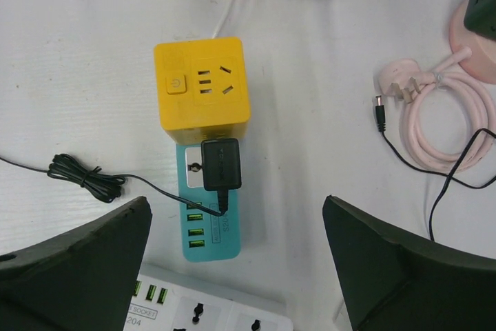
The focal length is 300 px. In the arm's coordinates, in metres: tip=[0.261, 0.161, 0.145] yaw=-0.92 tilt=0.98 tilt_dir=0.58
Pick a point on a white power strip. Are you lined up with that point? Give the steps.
White power strip: at (178, 303)
Spot straight below the gripper: (230, 201)
Offset right in the image ≈ -0.039 m
Offset up in the image ≈ -0.081 m
Image right, in the arm's axes = (cos(yaw), sin(yaw)) = (cos(-0.92), sin(-0.92)) = (0.606, -0.796)
Image up, in the arm's axes = (-sin(yaw), cos(yaw)) = (0.796, 0.606)
Move = offset right × image right + offset up × image up = -0.039 × (0.606, -0.796) + (-0.081) × (0.796, 0.606) = (-0.088, -0.018) m
Target = tip + move = (0.261, 0.161) + (-0.088, -0.018) = (0.173, 0.143) m
Length of the move = √((-0.088)² + (-0.018)²) = 0.090 m
Lined up (within 0.02 m)? 0.090 ≥ 0.02, so no
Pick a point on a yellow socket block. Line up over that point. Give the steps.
Yellow socket block: at (202, 83)
Spot straight below the gripper: (230, 201)
Offset right in the image ≈ -0.019 m
Offset up in the image ≈ 0.074 m
Image right, in the arm's axes = (cos(yaw), sin(yaw)) = (cos(-0.92), sin(-0.92)) = (0.606, -0.796)
Image up, in the arm's axes = (-sin(yaw), cos(yaw)) = (0.796, 0.606)
Move = offset right × image right + offset up × image up = -0.019 × (0.606, -0.796) + 0.074 × (0.796, 0.606) = (0.047, 0.060) m
Target = tip + move = (0.261, 0.161) + (0.047, 0.060) = (0.308, 0.221) m
Length of the move = √(0.047² + 0.060²) = 0.076 m
Lined up before moving (within 0.02 m)? 0.076 ≥ 0.02, so no
